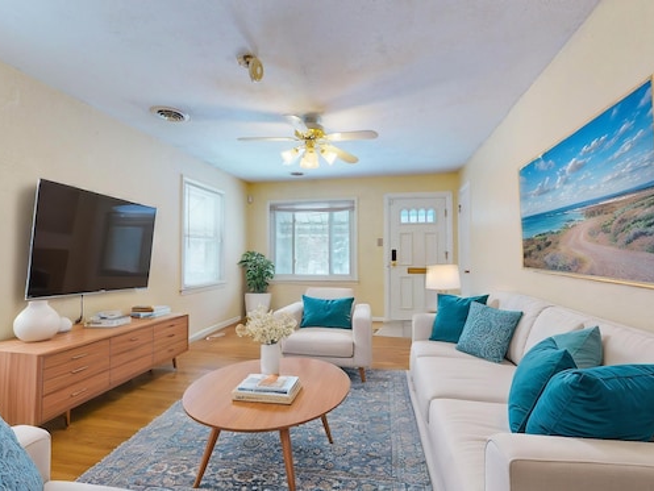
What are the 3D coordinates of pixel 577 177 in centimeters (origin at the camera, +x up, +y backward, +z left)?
(39, -211, -141)

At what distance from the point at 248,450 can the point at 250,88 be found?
8.19 feet

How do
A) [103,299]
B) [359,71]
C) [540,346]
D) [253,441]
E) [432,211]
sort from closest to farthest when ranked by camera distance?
[540,346]
[253,441]
[359,71]
[103,299]
[432,211]

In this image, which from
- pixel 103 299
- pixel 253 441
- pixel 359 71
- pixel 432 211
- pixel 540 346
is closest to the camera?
pixel 540 346

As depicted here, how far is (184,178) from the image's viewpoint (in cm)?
451

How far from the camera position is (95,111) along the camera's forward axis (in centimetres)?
321

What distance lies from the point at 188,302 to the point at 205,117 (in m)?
2.29

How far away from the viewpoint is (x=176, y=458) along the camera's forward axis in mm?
2018

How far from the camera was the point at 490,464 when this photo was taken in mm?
1048

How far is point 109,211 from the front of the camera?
3.14 metres

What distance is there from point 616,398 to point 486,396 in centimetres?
78

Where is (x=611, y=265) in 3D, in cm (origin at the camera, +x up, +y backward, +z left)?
(-10, -183, -139)

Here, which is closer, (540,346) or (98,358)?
(540,346)

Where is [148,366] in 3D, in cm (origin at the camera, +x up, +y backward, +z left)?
(-103, -310, 153)

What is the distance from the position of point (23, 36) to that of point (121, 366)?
2286mm

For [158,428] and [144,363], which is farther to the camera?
[144,363]

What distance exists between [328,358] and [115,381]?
1.67 m

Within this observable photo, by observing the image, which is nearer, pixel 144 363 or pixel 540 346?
pixel 540 346

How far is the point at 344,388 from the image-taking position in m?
2.01

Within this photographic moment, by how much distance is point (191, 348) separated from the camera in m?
4.31

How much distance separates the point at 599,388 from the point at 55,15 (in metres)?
2.93

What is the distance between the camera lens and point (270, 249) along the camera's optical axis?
6332 mm

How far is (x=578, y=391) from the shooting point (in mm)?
1078
